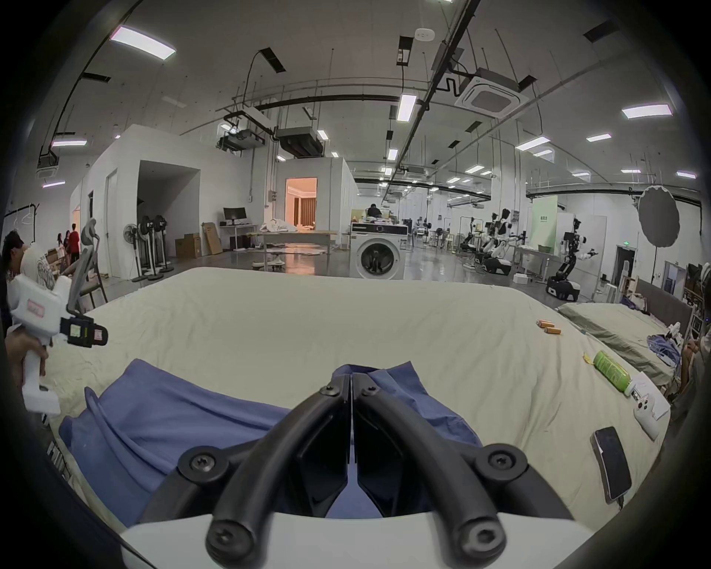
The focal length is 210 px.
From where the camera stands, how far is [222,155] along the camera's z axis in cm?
456.3

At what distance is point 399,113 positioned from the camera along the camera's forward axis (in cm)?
358.0

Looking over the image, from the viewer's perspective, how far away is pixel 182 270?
3288 millimetres

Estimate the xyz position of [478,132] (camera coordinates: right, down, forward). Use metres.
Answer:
(4.906, -6.116, 6.000)

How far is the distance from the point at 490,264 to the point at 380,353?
4.871 metres

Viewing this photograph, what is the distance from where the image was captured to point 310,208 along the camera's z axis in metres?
7.107

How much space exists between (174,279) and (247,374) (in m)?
0.907

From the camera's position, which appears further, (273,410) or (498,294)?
(498,294)

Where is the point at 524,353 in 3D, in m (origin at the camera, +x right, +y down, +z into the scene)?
(0.446, 0.182, 0.420)

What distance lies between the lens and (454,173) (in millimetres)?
7255

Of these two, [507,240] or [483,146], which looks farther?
[483,146]

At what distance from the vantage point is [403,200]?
25.108 feet

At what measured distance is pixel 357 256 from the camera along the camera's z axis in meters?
2.206

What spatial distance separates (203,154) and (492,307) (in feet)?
21.524

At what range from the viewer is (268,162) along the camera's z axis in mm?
5769

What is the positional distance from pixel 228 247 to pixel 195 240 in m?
1.286

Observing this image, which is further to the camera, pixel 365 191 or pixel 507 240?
pixel 365 191
